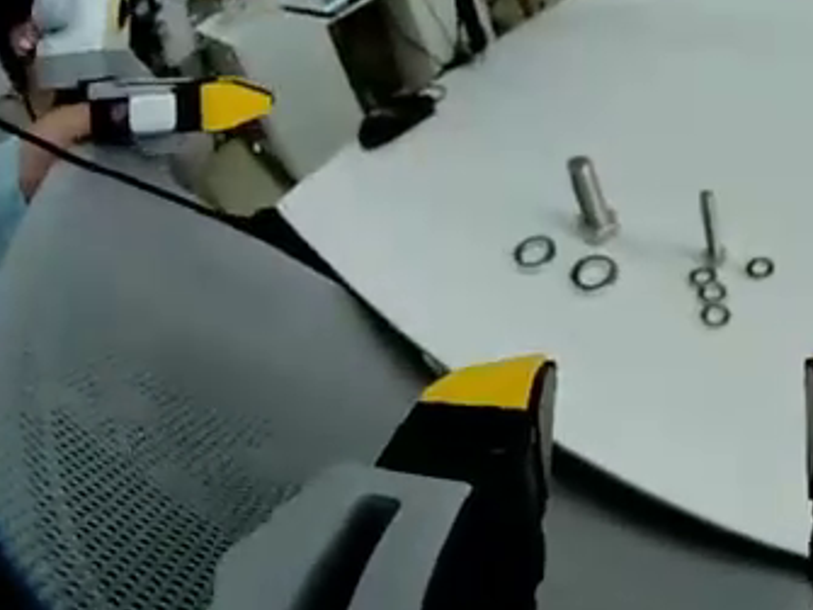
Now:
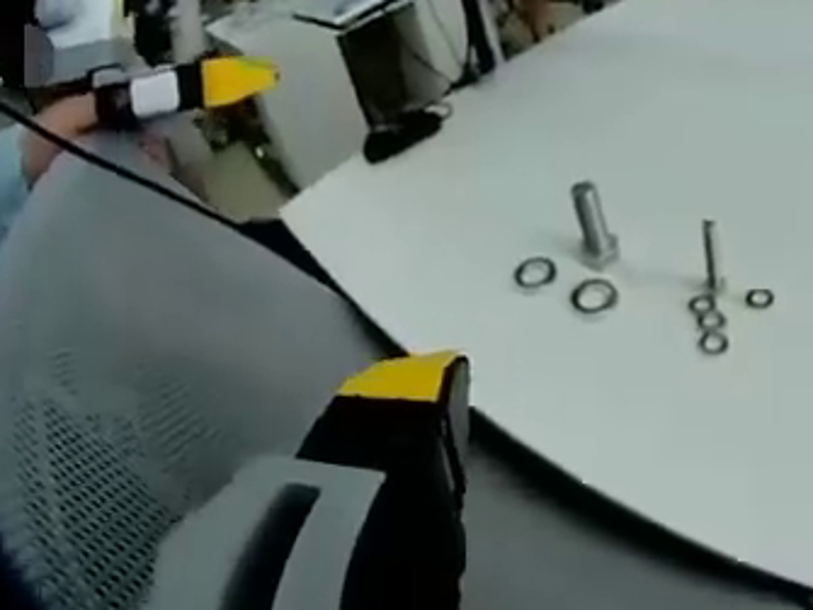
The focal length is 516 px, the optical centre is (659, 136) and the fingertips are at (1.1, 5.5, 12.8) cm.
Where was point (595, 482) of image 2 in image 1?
[592, 455]
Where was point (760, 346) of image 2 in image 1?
[762, 316]
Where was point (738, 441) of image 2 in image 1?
[742, 413]
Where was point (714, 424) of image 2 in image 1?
[717, 397]
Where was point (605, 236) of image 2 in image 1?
[603, 212]
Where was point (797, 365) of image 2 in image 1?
[798, 334]
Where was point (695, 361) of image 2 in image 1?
[697, 334]
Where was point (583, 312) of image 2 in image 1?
[584, 289]
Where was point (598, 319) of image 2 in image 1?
[599, 295]
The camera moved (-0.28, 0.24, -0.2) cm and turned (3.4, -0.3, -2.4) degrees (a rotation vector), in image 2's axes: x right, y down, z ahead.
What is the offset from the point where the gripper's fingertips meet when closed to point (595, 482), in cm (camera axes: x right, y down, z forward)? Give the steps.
In image 1: (592, 455)
Lens distortion: too large to triangulate
Depth: about 23.4 cm
Right of the camera: about -3.5 cm
Down from the camera: about 18.9 cm
From the fingertips = (right, down, depth) - fingertips = (-3.5, 18.9, 23.4) - (1.1, 5.5, 12.8) = (-4.6, 13.4, 10.6) cm
Between the fingers? no
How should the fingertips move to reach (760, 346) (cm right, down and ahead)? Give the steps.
In image 1: (762, 316)
Lens distortion: too large to triangulate
Depth: about 30.1 cm
Right of the camera: about 6.4 cm
Down from the camera: about 13.2 cm
From the fingertips = (right, down, depth) - fingertips = (6.4, 13.2, 30.1) - (1.1, 5.5, 12.8) = (5.3, 7.7, 17.3) cm
Between the fingers? no
